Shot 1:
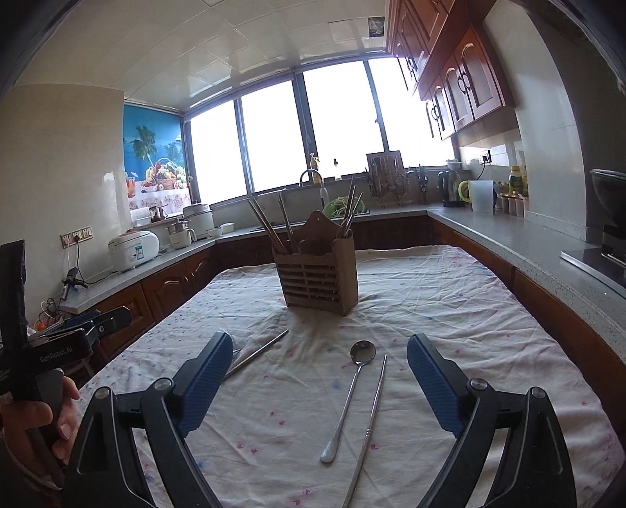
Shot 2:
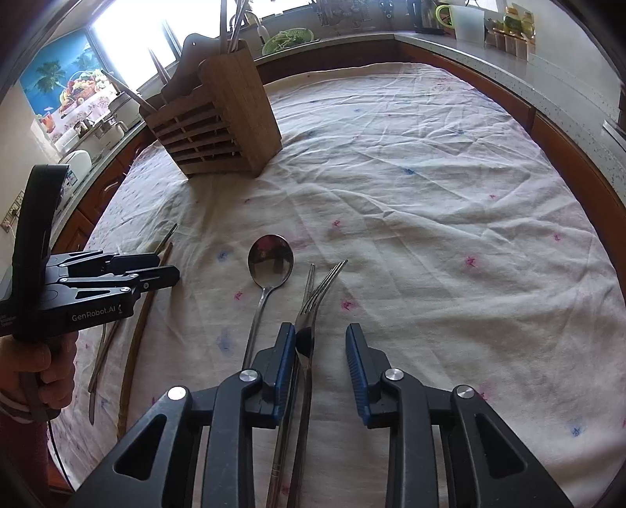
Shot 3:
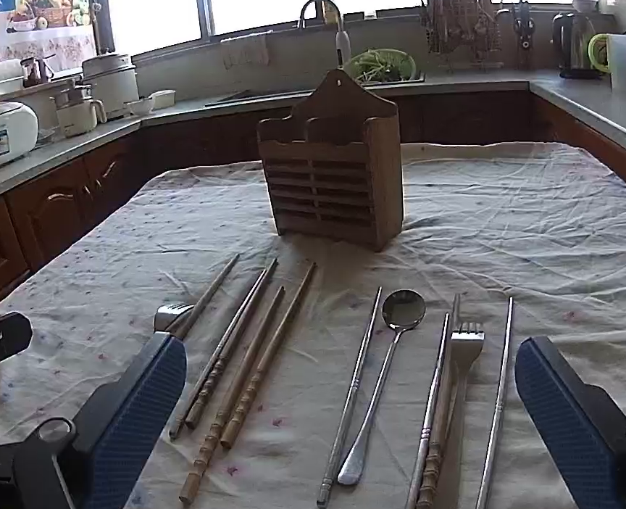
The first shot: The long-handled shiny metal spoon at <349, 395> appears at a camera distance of 247 mm.
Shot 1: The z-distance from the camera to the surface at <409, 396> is 226 mm.
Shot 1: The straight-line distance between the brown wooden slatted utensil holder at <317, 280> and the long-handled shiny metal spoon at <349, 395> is 234 mm.
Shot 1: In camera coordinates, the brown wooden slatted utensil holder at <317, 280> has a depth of 442 mm.
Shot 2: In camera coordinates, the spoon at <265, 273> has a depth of 156 mm.
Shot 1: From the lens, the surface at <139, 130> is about 1484 mm away.
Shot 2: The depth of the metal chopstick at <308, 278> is 155 mm.
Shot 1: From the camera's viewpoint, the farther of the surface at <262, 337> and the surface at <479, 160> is the surface at <479, 160>.
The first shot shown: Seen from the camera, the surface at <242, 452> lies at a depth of 182 mm.
